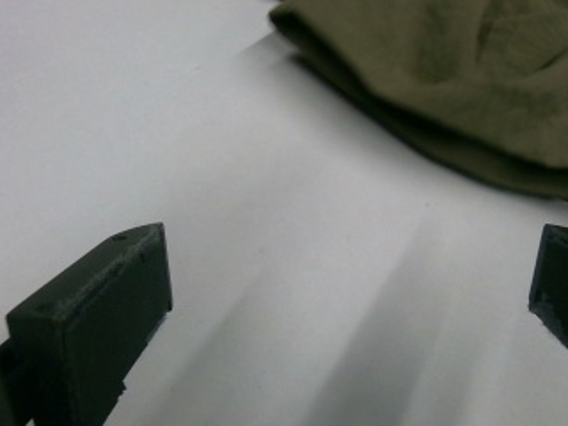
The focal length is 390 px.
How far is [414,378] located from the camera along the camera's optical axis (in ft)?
0.39

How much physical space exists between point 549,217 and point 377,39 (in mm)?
119

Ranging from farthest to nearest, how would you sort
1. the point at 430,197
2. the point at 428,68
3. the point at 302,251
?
the point at 428,68 → the point at 430,197 → the point at 302,251

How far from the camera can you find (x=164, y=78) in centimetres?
18.2

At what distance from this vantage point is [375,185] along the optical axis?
160 mm

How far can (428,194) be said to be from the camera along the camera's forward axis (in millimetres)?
161

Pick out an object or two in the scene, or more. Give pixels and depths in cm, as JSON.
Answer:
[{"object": "garment", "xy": [510, 98], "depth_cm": 17.8}]

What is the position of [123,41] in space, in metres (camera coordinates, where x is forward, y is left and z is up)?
(0.193, 0.078, 0.084)

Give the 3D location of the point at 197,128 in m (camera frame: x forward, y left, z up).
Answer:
(0.167, 0.036, 0.036)

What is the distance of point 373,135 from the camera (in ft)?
0.58

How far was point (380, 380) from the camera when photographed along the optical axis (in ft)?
0.38

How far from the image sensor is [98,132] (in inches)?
6.29

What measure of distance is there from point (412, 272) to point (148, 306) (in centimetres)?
9.6

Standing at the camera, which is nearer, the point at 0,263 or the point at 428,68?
the point at 0,263

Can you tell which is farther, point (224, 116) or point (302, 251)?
point (224, 116)

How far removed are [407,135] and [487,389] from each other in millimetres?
109

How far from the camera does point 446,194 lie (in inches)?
6.38
